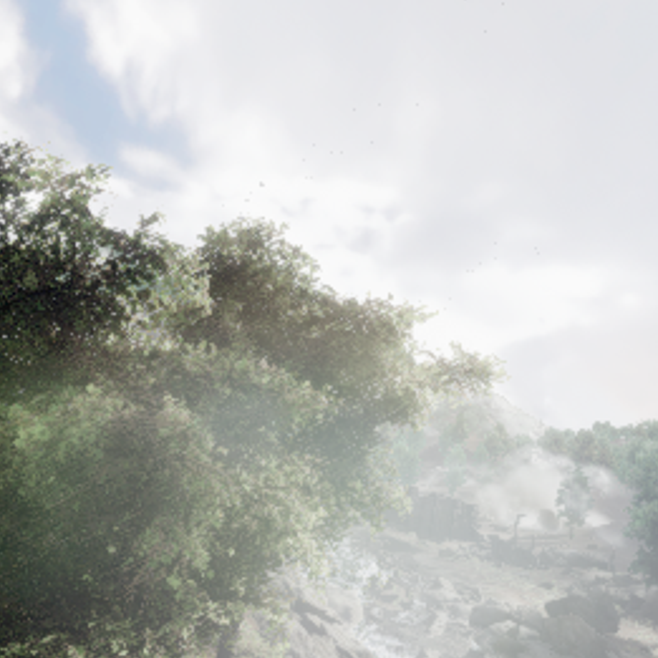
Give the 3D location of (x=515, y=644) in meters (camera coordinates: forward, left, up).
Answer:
(50.66, -12.46, -21.19)

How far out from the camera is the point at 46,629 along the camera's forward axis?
898 cm

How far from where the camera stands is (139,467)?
7713 millimetres

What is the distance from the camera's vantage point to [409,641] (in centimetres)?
5907

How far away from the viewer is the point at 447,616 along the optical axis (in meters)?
60.7

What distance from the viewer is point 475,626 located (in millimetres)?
59082

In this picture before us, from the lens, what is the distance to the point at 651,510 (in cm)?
6600

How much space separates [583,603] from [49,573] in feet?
185

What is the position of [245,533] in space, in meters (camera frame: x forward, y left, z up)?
(12.07, 1.22, -3.18)

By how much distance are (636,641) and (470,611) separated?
12785 mm

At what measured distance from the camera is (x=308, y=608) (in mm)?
44306

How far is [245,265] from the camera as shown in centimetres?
2195

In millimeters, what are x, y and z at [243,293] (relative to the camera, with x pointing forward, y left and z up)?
(21219, 2111, 713)

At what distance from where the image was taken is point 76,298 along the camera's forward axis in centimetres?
849
